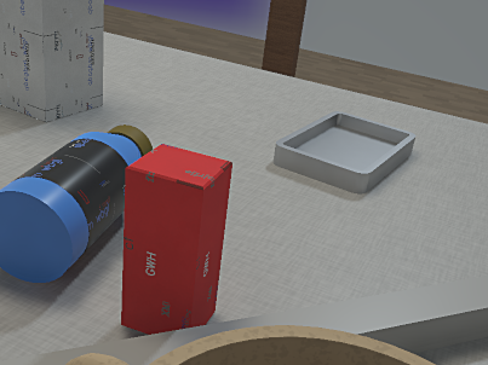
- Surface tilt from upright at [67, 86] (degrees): 0
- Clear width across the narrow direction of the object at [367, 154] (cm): 5.9
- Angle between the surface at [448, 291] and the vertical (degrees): 90
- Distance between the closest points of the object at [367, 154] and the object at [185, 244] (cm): 16.1
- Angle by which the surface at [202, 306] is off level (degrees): 90
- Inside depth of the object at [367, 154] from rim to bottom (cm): 1.0
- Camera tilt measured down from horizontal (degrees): 25
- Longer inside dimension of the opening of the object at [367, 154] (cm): 9.5
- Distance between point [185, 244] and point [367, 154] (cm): 25.2
